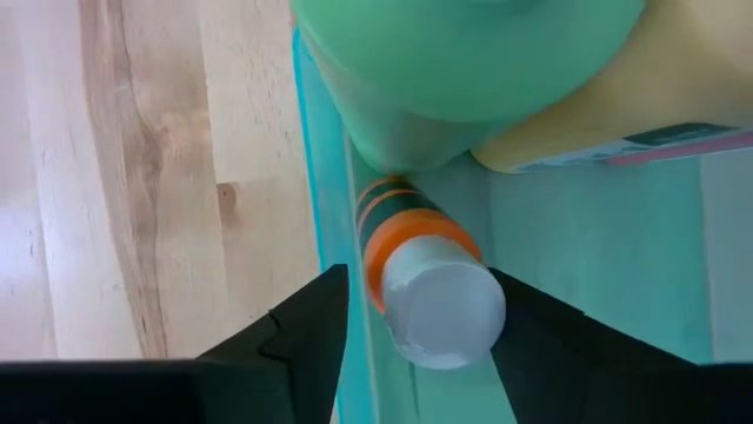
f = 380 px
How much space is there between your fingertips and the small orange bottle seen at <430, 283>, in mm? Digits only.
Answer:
35
